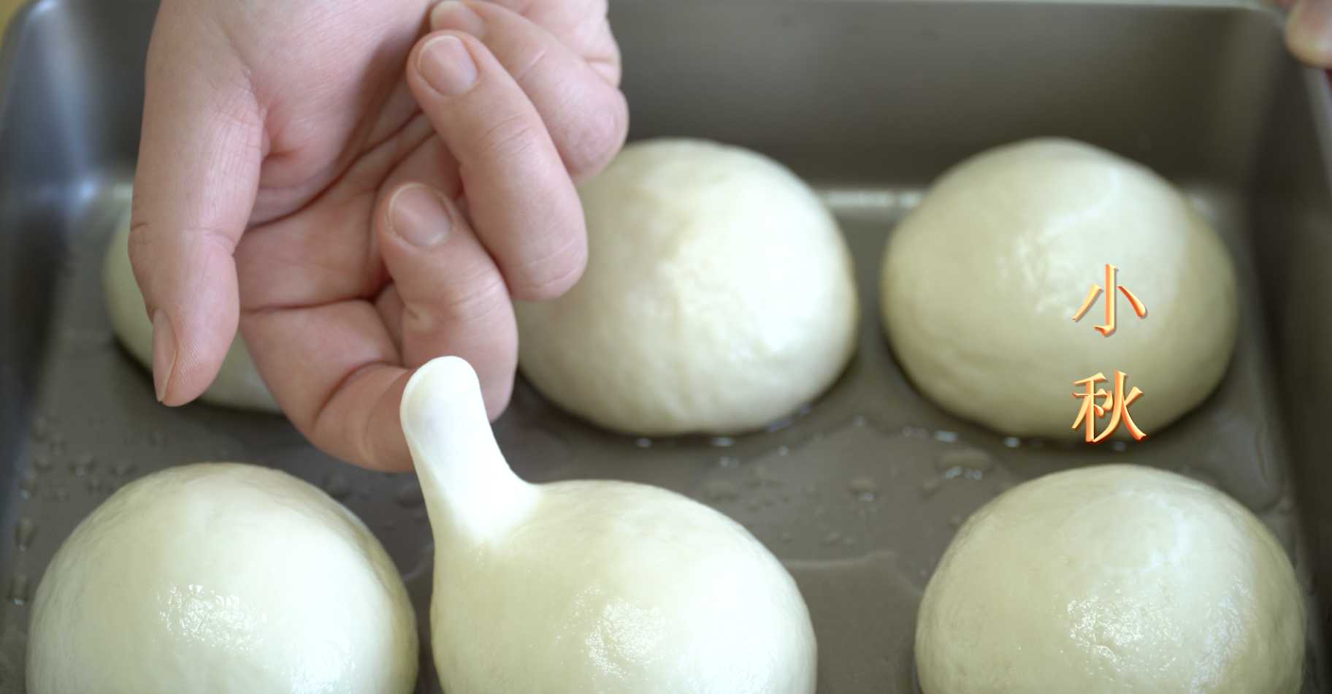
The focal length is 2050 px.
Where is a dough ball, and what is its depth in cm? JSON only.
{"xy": [1036, 281], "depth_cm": 38.0}
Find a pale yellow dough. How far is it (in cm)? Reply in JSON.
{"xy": [589, 573], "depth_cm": 32.0}
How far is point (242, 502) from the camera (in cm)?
33.2
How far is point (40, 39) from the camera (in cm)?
40.8
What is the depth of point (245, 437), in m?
0.39
